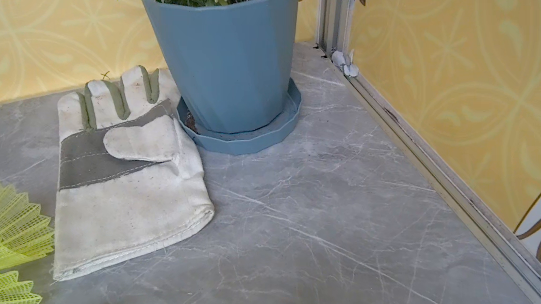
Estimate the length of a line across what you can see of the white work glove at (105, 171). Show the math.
True size ≈ 13.1 cm
Opposite edges: (58, 187), (193, 144)
Apparent size = √((193 − 58)² + (187 − 144)²) = 142 px
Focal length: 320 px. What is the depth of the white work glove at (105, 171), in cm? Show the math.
Distance = focal length × true size / apparent size = 320 × 13.1 / 142 = 29.5 cm
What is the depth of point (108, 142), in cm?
32.8
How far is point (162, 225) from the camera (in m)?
0.265
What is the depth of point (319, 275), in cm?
24.2
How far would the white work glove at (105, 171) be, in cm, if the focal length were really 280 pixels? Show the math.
Distance = focal length × true size / apparent size = 280 × 13.1 / 142 = 25.8 cm
